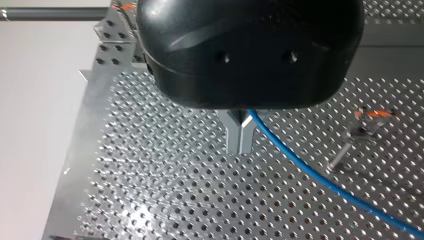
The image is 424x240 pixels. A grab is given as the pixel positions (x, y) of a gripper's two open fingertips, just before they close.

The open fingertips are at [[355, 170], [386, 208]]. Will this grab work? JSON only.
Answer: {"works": false, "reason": "misses"}

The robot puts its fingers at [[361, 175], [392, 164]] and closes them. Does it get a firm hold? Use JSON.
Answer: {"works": false, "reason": "misses"}

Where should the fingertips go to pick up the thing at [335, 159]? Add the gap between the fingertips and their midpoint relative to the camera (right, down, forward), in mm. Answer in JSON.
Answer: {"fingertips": [[333, 145], [346, 167]], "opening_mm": 33, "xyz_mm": [167, 36, 409]}

